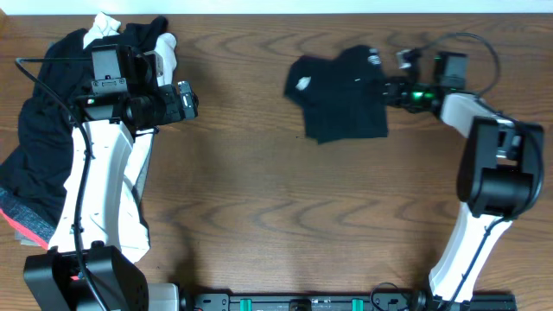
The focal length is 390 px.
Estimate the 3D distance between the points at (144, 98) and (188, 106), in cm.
8.6
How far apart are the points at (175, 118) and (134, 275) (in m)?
0.32
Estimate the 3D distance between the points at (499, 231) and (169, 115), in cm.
56.3
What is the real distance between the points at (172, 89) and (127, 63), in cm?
10.2
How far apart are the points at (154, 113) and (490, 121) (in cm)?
52.1
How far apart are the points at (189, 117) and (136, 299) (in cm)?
35.0
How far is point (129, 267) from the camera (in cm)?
44.9
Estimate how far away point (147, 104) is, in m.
0.65
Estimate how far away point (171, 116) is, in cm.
70.1
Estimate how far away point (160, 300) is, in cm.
62.0
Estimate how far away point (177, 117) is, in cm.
69.9
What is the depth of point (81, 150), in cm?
49.0
